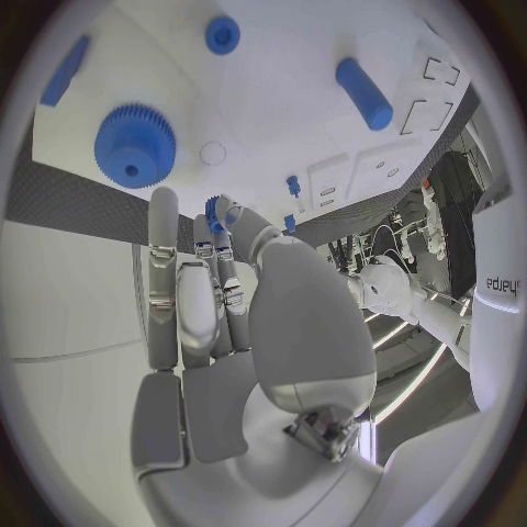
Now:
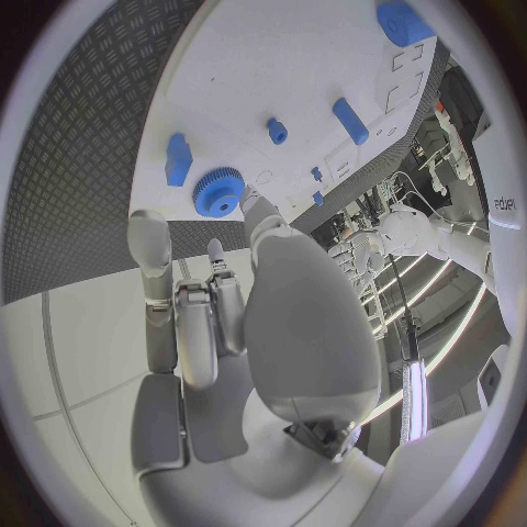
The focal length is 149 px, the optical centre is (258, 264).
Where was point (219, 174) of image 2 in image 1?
[131, 111]
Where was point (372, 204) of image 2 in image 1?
[344, 253]
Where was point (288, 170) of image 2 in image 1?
[253, 160]
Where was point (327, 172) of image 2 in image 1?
[307, 192]
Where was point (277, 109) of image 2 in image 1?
[240, 16]
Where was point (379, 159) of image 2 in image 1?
[366, 205]
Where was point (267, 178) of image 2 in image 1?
[219, 158]
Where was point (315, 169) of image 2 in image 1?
[293, 179]
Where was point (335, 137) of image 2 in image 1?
[328, 141]
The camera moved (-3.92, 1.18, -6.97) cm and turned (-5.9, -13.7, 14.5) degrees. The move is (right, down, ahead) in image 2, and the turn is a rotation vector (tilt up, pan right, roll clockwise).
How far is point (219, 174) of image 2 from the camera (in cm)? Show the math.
Same point in image 1: (131, 111)
Lens distortion: too large to triangulate
Estimated depth ≈ 13.2 cm
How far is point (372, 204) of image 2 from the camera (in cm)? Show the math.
Same point in image 1: (344, 253)
Lens distortion: too large to triangulate
Estimated depth ≈ 68.3 cm
